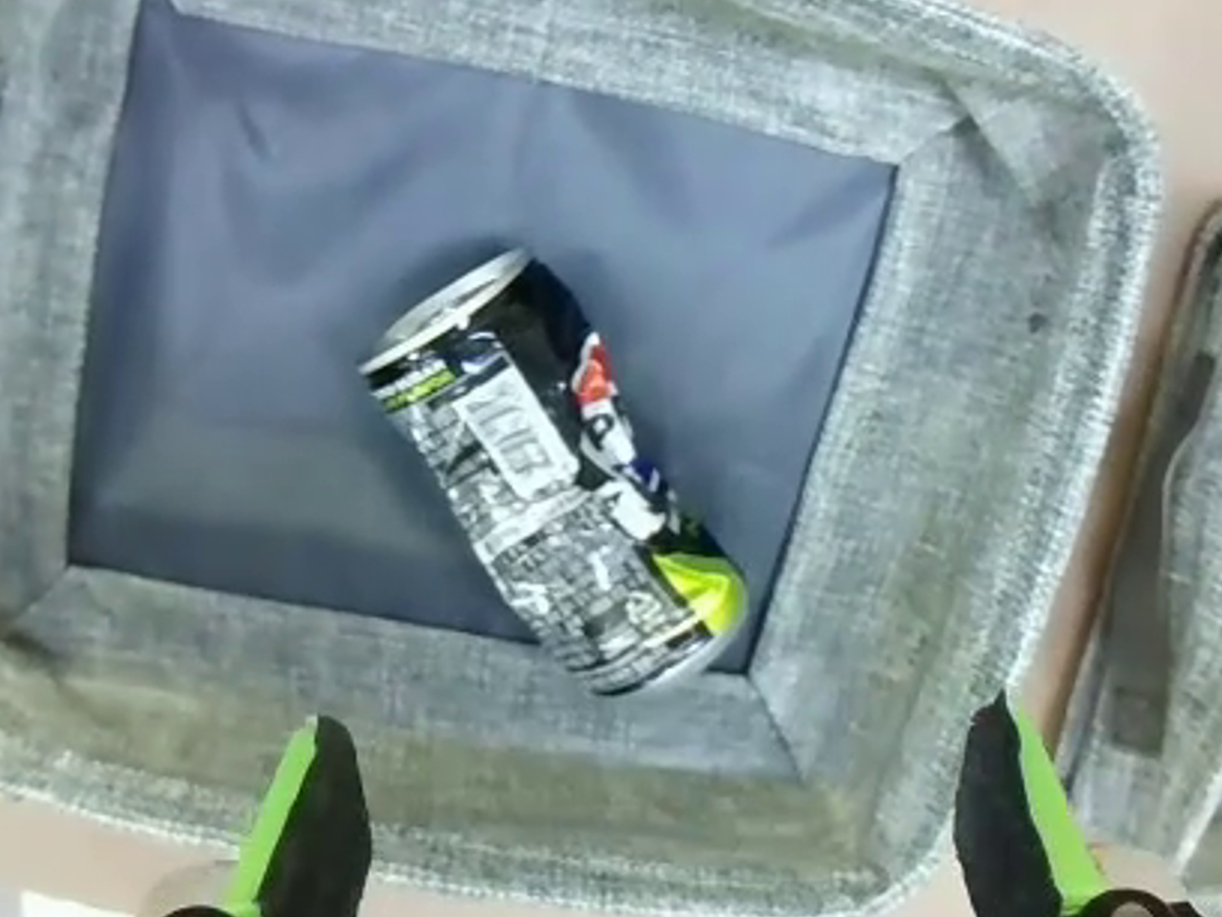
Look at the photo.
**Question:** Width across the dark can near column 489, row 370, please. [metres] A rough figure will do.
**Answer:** The dark can near column 489, row 370: about 0.05 metres.

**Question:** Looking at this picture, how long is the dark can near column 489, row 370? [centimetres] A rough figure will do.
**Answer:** About 11 centimetres, I think.

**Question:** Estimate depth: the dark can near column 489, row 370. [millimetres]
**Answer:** Approximately 242 millimetres.

